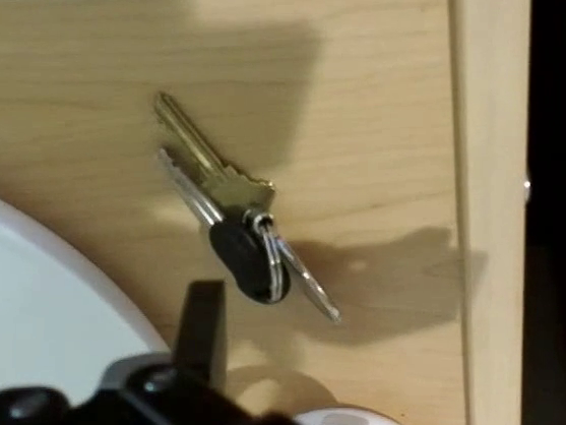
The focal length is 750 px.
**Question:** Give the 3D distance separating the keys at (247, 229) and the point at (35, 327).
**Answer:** 0.107 m

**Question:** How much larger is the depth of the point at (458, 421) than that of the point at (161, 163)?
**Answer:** 0.042 m

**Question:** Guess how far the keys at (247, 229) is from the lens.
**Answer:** 0.235 m

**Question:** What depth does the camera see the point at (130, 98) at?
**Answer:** 0.230 m

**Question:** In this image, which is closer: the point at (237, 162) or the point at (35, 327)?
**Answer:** the point at (237, 162)

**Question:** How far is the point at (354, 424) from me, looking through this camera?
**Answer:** 0.279 m

